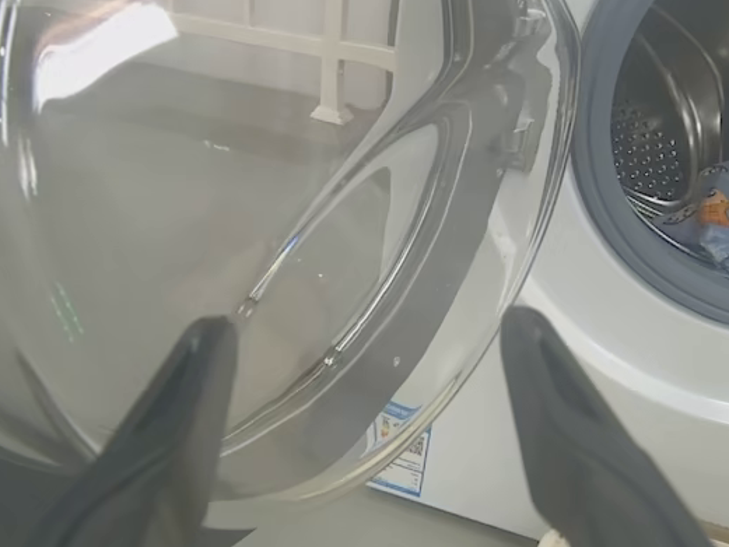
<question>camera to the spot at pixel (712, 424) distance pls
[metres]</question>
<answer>around 0.534 metres</answer>
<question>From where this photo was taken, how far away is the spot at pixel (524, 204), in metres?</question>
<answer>around 0.342 metres</answer>
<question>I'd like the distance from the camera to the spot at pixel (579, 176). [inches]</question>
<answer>around 19.5 inches</answer>
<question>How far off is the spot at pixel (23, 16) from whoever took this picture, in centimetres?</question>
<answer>around 18.6 centimetres</answer>
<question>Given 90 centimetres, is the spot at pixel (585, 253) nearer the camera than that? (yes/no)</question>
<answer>yes</answer>
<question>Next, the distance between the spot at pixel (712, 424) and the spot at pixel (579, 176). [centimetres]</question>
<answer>around 23.0 centimetres</answer>
